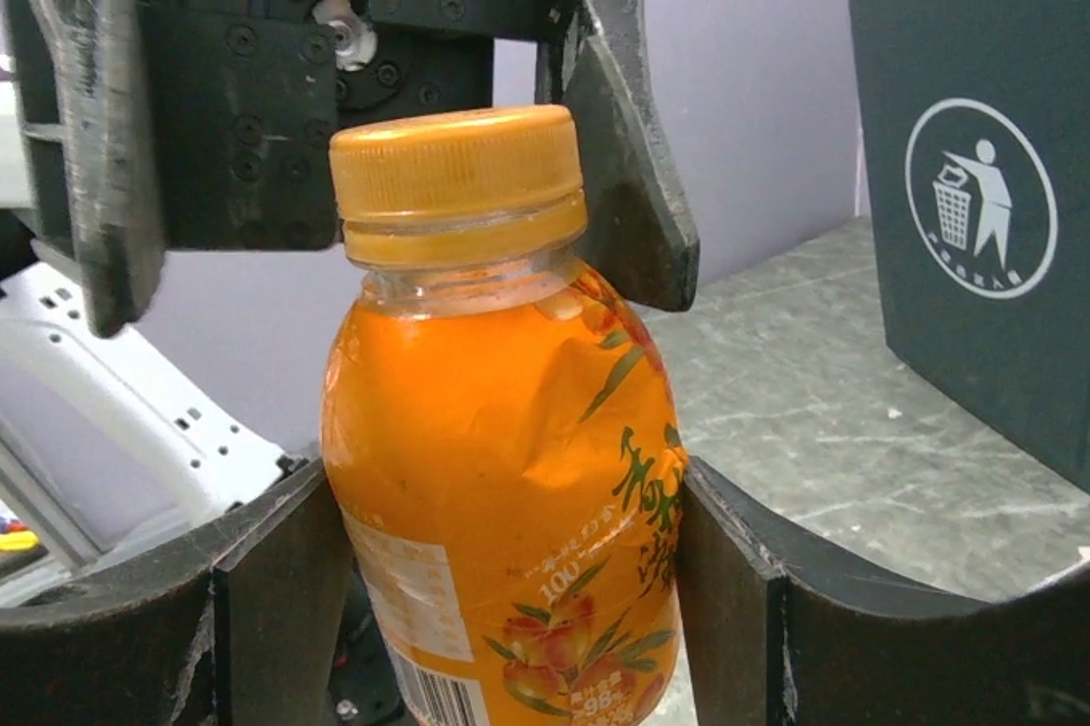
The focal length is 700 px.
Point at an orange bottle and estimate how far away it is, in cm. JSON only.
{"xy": [506, 459], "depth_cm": 10.4}
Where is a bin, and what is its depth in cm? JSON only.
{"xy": [1037, 103], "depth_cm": 36.6}
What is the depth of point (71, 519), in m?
0.70
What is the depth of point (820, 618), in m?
0.07
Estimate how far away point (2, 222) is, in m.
0.40
